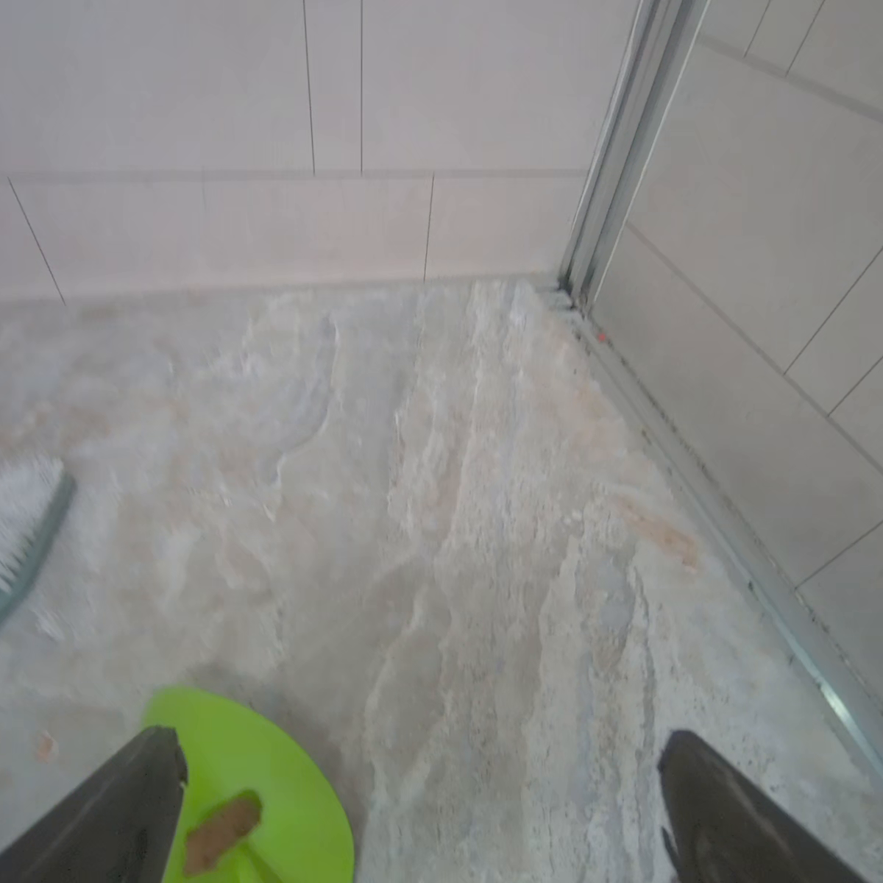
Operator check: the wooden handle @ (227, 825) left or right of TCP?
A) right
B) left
B
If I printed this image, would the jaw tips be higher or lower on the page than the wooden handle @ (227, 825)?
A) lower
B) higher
B
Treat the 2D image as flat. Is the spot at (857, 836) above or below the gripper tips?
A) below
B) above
A
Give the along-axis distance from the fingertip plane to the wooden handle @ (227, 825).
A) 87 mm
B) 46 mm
B
